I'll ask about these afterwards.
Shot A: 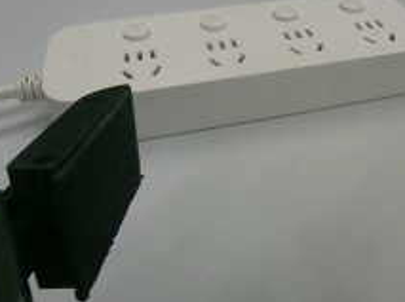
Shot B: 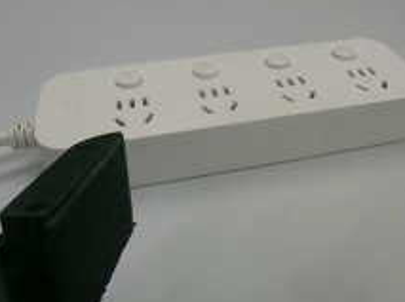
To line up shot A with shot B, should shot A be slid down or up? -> Down.
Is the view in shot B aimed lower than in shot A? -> No.
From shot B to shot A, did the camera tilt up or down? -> Down.
